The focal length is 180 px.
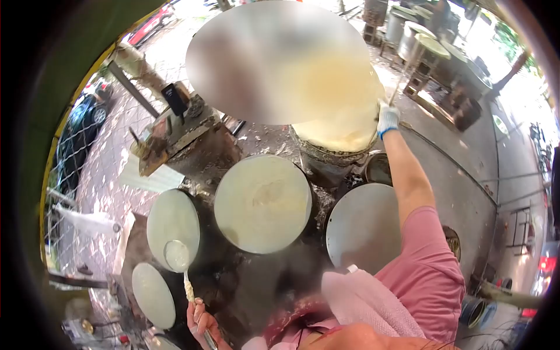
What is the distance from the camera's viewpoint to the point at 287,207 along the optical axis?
2.144ft

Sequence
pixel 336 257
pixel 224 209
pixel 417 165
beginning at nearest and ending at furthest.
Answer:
1. pixel 417 165
2. pixel 336 257
3. pixel 224 209

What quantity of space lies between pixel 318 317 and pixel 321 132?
55.9 cm

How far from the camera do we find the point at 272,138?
1.59 metres

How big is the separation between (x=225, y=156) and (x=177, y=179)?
2.659ft

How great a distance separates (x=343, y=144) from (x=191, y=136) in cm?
63.3

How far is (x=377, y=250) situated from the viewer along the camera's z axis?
0.56m

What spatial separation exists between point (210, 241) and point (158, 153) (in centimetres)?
51.7

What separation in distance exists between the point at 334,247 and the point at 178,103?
2.998 feet

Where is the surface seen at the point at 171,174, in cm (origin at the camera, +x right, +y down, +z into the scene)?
(-98.7, -9.7, 120.1)

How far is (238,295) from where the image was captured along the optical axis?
1.29 m

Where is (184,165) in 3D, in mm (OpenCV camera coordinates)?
(-529, -100, 748)

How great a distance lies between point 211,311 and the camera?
1259mm

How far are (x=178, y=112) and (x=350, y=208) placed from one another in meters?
0.86

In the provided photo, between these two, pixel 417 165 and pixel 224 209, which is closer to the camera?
pixel 417 165

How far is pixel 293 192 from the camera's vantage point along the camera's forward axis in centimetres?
66.9

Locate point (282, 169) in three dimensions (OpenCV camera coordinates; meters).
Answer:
(-0.041, -0.067, 0.690)

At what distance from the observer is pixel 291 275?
1.24 metres

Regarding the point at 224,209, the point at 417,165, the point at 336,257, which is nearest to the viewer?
the point at 417,165

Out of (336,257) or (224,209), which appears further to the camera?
(224,209)

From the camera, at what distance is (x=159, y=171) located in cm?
106.9

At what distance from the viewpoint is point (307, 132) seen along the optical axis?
63.7cm

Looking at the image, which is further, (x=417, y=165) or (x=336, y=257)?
(x=336, y=257)
